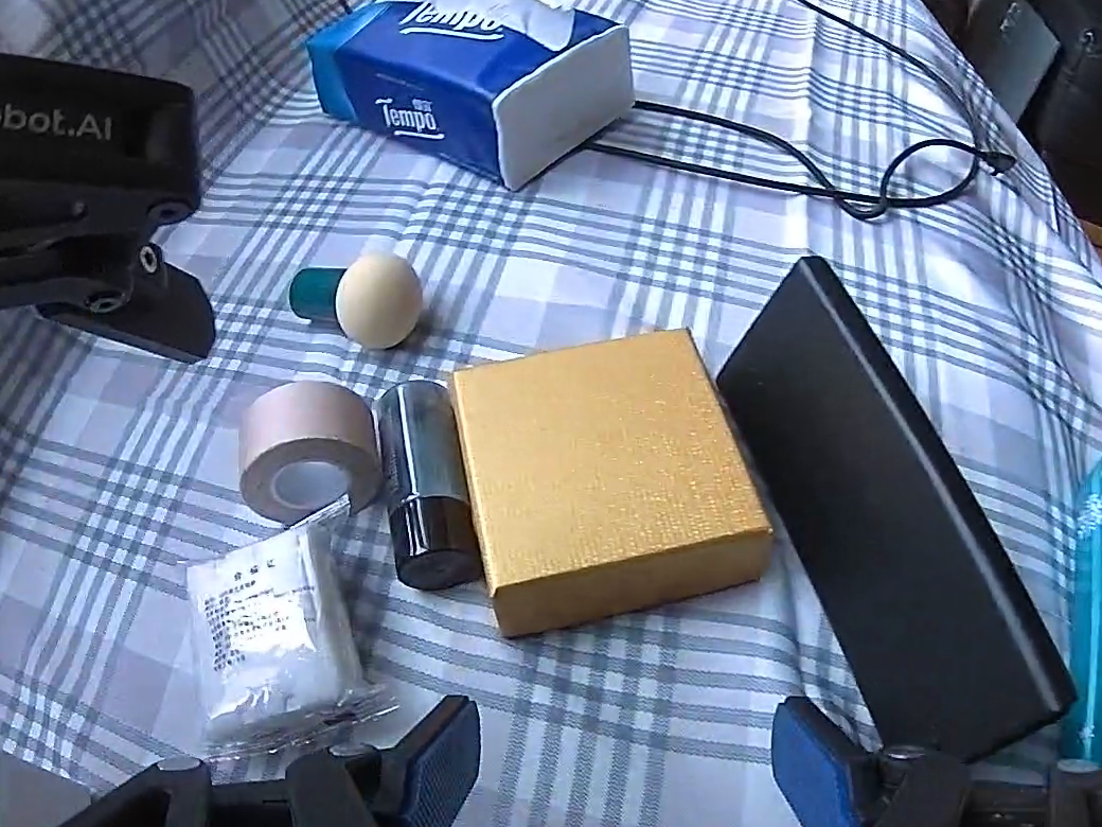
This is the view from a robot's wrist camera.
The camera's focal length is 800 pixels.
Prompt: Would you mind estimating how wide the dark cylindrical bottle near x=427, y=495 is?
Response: 2.7 cm

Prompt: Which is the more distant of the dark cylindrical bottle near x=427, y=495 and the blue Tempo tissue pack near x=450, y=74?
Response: the blue Tempo tissue pack

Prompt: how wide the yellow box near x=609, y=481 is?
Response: 8.3 cm

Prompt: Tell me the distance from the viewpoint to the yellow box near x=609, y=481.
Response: 23.9 cm

